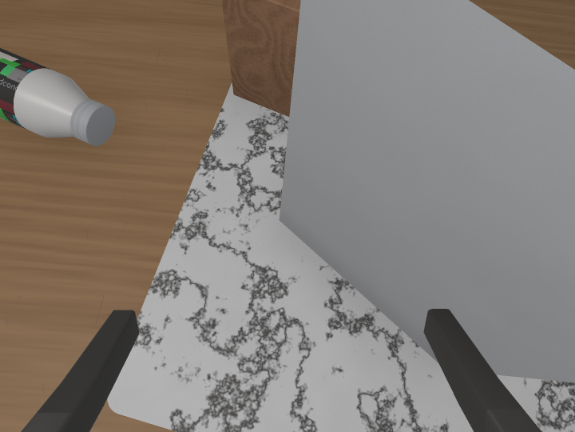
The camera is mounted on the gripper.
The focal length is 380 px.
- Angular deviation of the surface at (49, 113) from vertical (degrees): 45
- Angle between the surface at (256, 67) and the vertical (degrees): 0
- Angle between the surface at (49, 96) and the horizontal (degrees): 25
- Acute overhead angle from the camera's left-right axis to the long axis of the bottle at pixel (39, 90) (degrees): 24
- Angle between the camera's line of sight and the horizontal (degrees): 70
